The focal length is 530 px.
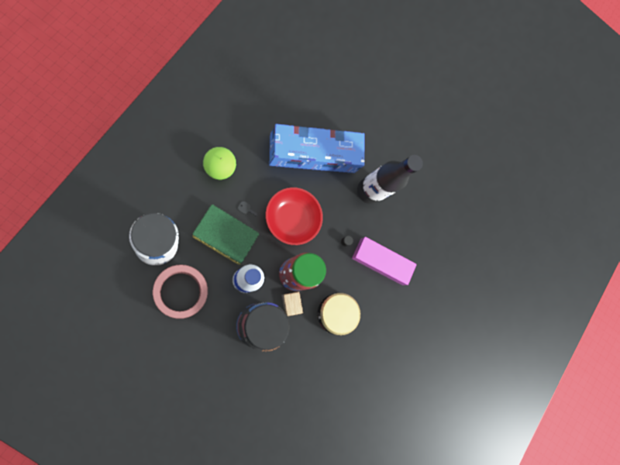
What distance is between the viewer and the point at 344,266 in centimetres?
114.8

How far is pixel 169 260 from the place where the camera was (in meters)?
1.044

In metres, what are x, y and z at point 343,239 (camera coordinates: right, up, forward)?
(0.072, -0.014, 1.138)

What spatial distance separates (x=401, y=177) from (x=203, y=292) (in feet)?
1.427

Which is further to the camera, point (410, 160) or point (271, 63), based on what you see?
point (271, 63)

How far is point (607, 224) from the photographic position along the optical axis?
1.336m

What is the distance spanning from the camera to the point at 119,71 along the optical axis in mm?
1736

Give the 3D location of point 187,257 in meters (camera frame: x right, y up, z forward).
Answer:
(-0.246, -0.050, 1.069)

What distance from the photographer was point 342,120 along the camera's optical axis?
119.7 cm

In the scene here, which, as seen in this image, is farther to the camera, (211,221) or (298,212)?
(298,212)

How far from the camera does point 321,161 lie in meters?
1.103

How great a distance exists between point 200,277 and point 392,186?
41.0 cm

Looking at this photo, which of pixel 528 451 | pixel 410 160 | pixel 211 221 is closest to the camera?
pixel 410 160

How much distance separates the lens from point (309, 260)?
1000mm

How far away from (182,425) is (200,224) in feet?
1.273

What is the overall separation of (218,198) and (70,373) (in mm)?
432

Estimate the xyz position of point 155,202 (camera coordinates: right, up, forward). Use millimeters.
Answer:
(-309, 60, 1069)

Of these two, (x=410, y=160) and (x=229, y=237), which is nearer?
(x=410, y=160)

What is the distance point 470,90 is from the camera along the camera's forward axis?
129.2cm

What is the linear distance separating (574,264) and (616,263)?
0.123m

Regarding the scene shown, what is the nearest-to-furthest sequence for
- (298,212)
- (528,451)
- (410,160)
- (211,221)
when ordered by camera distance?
(410,160), (211,221), (298,212), (528,451)

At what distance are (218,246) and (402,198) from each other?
0.428m

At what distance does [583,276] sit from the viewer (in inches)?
51.04
